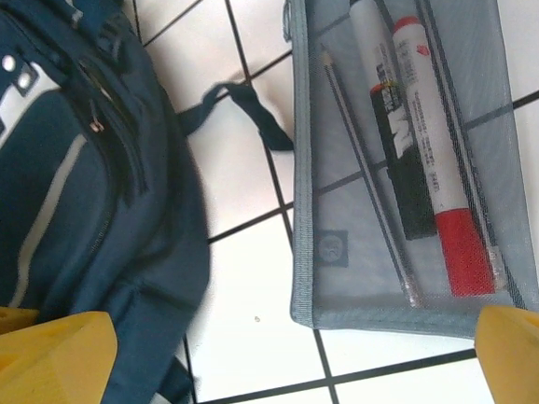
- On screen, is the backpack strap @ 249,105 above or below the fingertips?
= above
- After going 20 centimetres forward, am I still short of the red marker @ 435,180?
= no
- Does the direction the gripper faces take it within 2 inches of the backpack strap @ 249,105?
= yes
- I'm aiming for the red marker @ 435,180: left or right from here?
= right
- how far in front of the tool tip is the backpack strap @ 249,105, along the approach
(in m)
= 0.184
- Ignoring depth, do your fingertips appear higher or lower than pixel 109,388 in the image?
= higher
